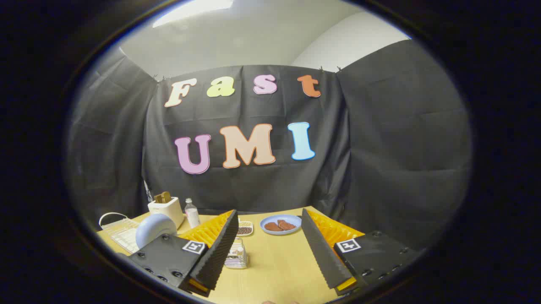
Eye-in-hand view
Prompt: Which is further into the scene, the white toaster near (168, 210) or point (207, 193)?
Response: Point (207, 193).

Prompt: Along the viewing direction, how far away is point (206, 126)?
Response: 89.3 centimeters.

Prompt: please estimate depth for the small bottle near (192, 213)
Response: 49.2 centimeters.

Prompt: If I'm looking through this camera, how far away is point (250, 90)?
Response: 95.9 centimeters.

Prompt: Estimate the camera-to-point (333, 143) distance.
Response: 94.4 centimeters.

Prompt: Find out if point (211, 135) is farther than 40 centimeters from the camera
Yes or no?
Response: Yes.

